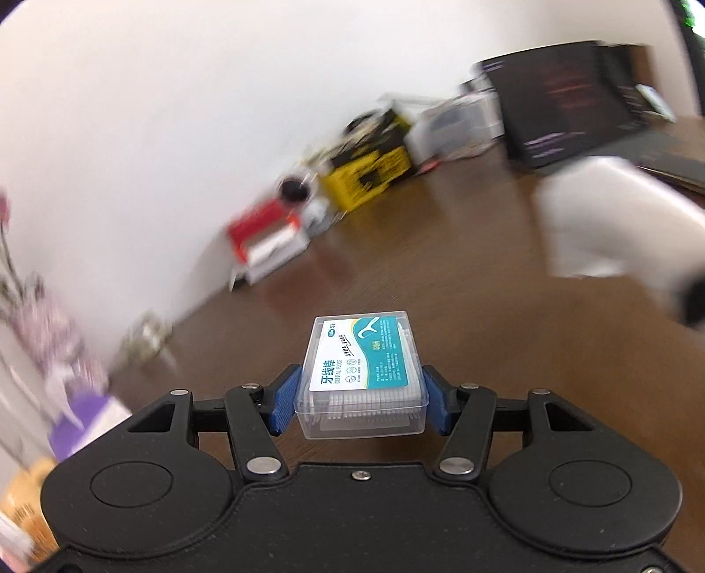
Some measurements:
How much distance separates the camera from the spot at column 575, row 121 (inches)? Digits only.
14.9

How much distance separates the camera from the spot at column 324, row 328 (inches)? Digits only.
6.6

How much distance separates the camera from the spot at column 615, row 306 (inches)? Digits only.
6.6

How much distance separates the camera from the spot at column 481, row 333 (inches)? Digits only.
8.4

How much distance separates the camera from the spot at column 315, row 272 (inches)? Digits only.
17.0

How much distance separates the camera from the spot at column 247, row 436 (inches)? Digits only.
2.9

